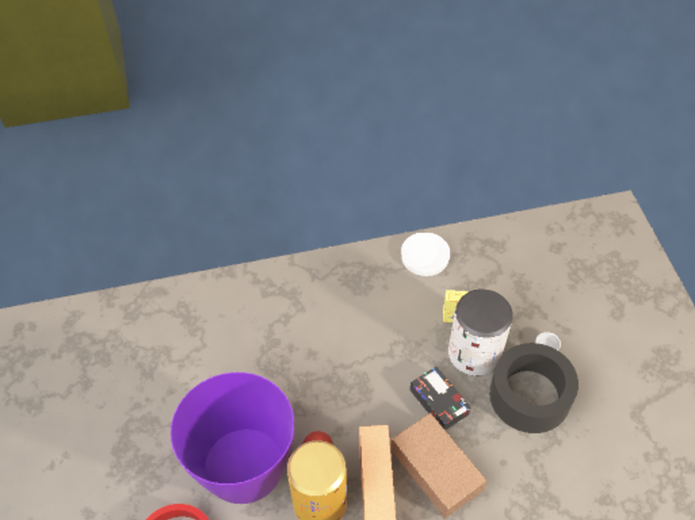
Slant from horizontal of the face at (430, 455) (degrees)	0
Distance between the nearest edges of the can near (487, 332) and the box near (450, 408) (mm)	28
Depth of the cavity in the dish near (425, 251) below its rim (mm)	9
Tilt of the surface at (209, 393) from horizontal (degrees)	82
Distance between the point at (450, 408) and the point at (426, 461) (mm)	86
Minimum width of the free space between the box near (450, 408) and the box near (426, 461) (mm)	9
